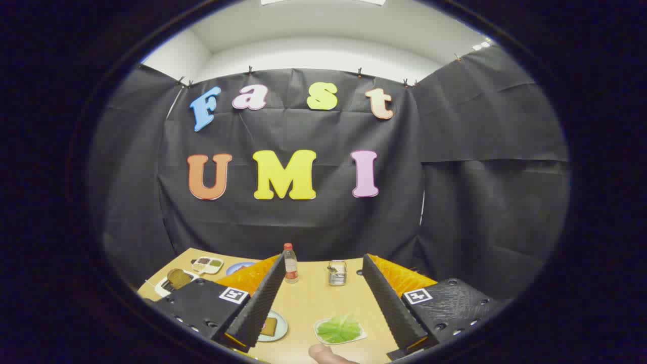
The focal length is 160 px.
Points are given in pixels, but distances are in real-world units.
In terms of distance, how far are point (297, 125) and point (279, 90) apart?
327 millimetres

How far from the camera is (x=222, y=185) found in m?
0.80

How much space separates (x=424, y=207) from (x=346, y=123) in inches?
30.57

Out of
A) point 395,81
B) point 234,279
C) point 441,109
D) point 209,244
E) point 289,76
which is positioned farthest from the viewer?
point 395,81

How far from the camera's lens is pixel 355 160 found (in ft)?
3.00

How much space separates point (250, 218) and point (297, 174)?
402mm

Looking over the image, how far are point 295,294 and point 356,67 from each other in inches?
63.31

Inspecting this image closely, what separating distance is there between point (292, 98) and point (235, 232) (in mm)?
996

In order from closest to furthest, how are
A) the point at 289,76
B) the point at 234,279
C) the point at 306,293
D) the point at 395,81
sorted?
the point at 234,279, the point at 306,293, the point at 289,76, the point at 395,81

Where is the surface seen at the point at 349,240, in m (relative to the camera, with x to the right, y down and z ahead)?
(0.129, 0.386, 0.942)

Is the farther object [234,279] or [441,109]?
[441,109]

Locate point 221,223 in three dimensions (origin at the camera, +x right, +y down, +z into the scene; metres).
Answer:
(-0.640, 0.262, 0.796)

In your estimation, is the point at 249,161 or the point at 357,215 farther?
the point at 357,215

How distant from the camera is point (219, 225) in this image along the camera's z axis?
2.596 ft

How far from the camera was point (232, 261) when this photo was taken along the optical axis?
653 millimetres

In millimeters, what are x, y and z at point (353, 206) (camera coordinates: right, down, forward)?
(145, 136, 931)

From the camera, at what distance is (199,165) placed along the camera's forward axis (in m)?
0.76

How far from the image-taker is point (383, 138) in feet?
3.03

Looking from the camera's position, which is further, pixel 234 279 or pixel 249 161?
pixel 249 161

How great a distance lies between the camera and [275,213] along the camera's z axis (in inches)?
34.51

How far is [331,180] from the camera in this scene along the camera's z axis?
2.994 feet

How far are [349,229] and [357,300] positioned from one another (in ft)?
1.70

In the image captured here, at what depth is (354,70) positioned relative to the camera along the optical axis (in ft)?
2.94
